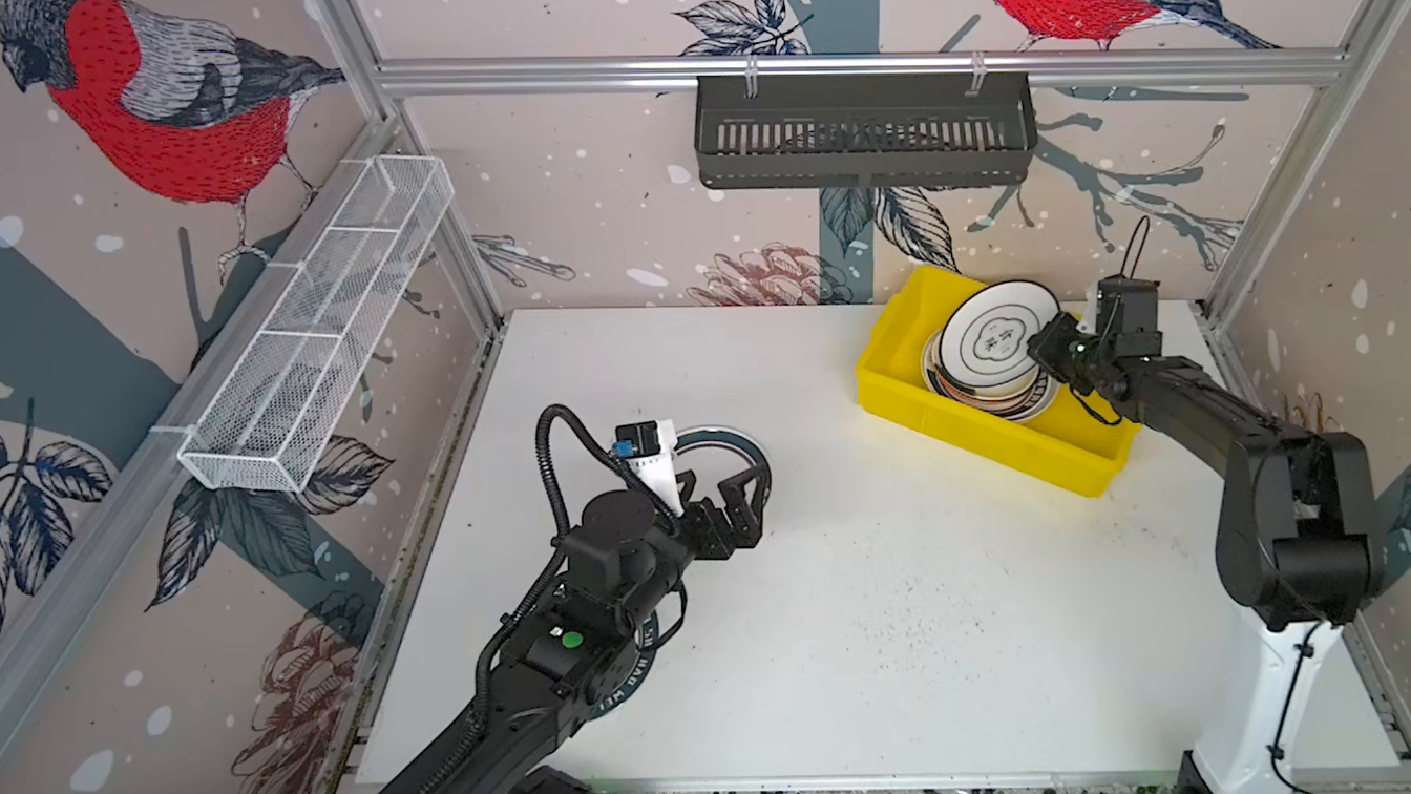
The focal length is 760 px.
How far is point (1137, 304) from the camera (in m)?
0.818
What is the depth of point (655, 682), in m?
0.859
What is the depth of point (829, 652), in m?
0.890
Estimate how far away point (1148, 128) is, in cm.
106.0
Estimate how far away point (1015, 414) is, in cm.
105.4
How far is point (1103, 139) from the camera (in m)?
1.069
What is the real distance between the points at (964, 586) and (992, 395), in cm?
26.4
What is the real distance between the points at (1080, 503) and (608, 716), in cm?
64.0
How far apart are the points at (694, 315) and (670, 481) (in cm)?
61.2
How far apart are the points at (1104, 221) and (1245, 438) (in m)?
0.676
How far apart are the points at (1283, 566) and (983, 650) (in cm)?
41.7
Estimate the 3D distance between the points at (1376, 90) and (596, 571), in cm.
107.9
